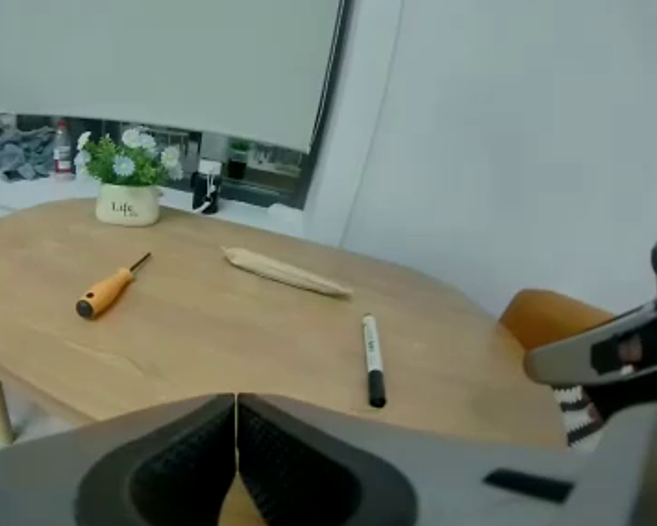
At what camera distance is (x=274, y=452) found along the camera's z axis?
0.271 ft

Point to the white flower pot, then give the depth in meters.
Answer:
(123, 206), 0.398 meters

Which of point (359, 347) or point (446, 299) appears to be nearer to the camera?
point (359, 347)

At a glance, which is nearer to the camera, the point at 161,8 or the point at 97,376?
the point at 97,376

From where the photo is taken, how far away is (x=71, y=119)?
67.6cm

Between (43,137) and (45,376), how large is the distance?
1211 millimetres

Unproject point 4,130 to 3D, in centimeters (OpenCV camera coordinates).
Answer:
(-118.4, -53.0, 52.3)

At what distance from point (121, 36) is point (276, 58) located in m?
0.546

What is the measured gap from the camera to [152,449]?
2.17 inches

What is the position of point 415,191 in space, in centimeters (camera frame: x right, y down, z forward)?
(22.6, -17.8, 72.9)

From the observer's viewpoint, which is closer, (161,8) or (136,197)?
(136,197)

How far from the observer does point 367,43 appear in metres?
0.572

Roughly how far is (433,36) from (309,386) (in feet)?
2.541

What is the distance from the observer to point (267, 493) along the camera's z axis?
0.280 feet

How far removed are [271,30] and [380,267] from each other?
0.696 metres

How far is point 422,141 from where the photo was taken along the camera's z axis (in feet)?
2.230

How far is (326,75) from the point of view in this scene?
698mm

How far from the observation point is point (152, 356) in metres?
0.217
